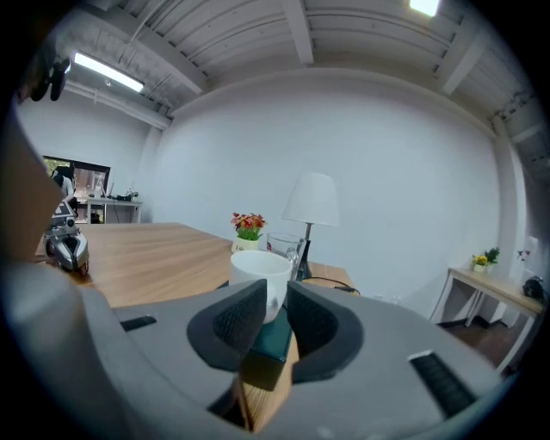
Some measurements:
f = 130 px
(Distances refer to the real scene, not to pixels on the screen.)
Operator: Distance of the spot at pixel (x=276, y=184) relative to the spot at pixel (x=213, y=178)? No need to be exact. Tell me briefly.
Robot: The distance is about 0.8 m.
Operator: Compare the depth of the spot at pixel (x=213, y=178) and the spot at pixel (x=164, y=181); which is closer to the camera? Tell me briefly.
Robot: The spot at pixel (x=213, y=178) is nearer.
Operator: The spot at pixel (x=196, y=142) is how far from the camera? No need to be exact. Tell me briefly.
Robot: 1.6 m, roughly.
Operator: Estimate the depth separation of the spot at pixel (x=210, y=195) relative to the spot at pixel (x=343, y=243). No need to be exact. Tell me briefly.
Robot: Roughly 0.4 m farther from the camera.
